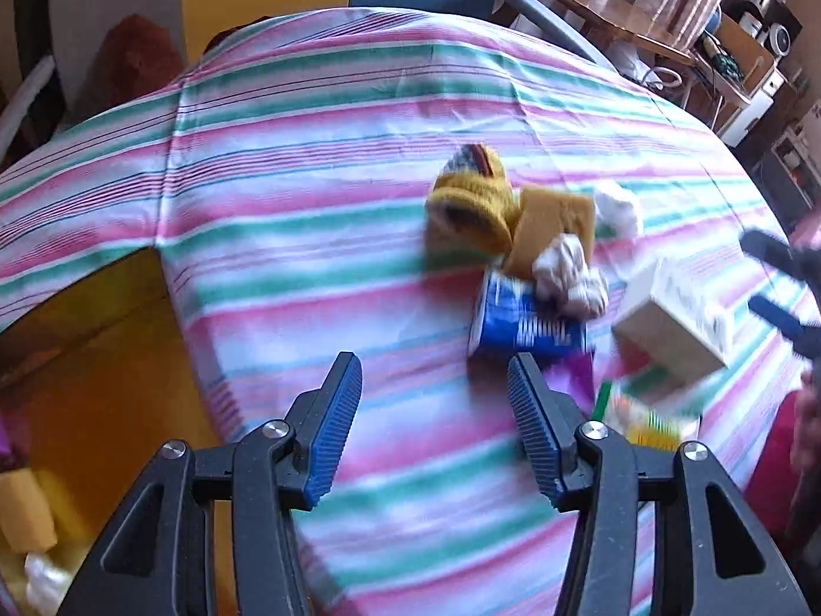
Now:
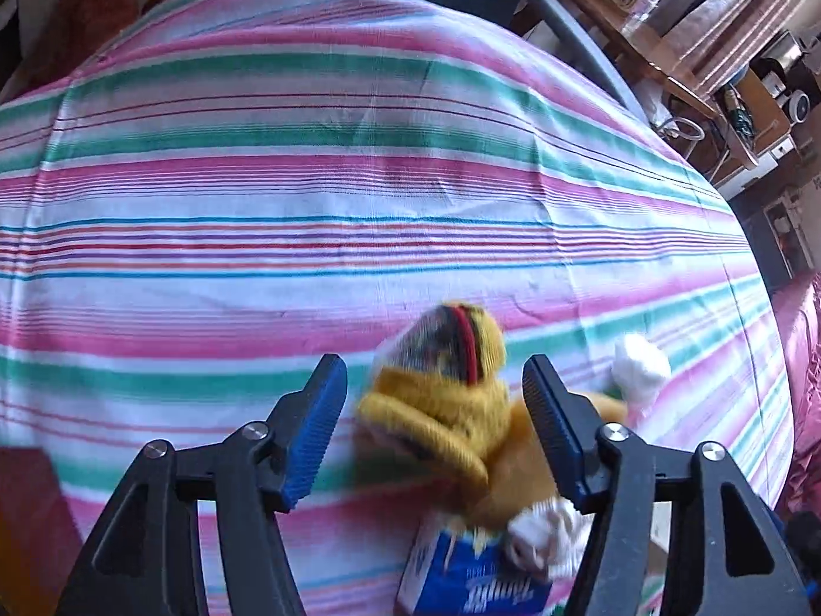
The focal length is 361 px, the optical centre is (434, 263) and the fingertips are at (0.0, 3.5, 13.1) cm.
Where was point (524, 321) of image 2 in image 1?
[524, 183]
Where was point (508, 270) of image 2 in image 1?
[508, 156]
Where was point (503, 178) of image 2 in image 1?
[494, 107]
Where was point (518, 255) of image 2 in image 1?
[514, 148]
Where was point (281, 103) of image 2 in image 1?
[347, 79]
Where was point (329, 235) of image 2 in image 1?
[392, 143]
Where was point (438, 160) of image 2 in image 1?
[450, 100]
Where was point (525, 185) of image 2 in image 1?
[510, 110]
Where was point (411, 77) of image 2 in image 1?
[423, 55]
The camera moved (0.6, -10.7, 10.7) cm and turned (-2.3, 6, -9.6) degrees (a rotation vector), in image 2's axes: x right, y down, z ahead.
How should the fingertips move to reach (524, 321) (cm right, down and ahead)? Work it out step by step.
Match in image 1: (524, 183)
Lens distortion: small
With the camera's turn undone = (524, 183) rotated by (2.3, -6, 9.6) degrees = (499, 183)
Shift in y = 183 − 321 = -138 px
Pixels from centre = 183 − 263 = -80 px
Depth = (focal length × move down − pixels from centre × move ahead) / shift = (361 × (-10.7) − (-80) × 10.7) / (-138) = (-3862.7 − (-856)) / (-138) = -3006.7 / (-138) = 21.8 cm
Right of the camera ≈ 5.6 cm
Down from the camera ≈ 3.6 cm
From the fingertips = (right, down, depth) − fingertips = (5.6, 3.6, 21.8) − (0.0, 3.5, 13.1) = (5.6, 0.1, 8.7) cm
Between the fingers? no
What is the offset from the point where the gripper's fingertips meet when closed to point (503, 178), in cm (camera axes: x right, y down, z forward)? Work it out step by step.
Match in image 1: (494, 107)
Lens distortion: too large to triangulate
Depth by eye ≈ 23.8 cm
Right of the camera ≈ 4.7 cm
Down from the camera ≈ -5.8 cm
From the fingertips = (right, down, depth) − fingertips = (4.7, -5.8, 23.8) − (0.0, 3.5, 13.1) = (4.7, -9.3, 10.7) cm
Between the fingers? no
